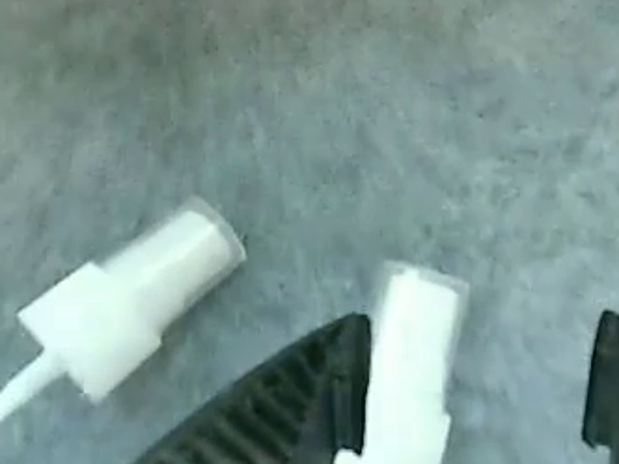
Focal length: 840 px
Question: Point (351, 308) is how far from the camera (centimetres)? Just the number.
Answer: 17.9

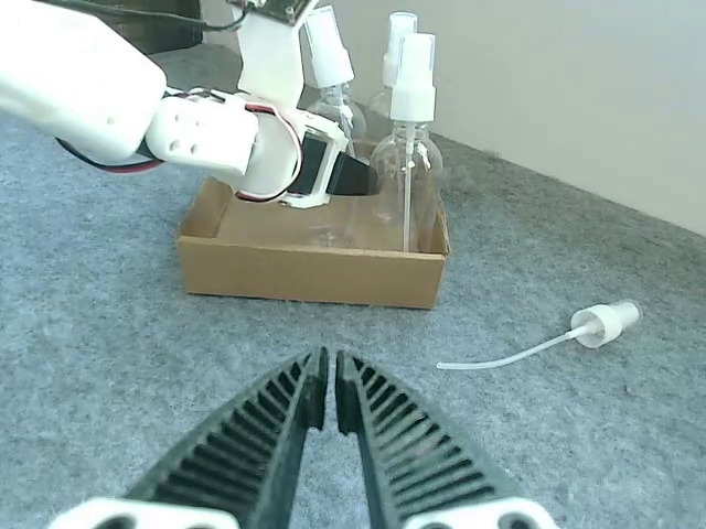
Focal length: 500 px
Question: Point (509, 246) is how far from the camera (centimetres)? Just the number.
Answer: 36.9

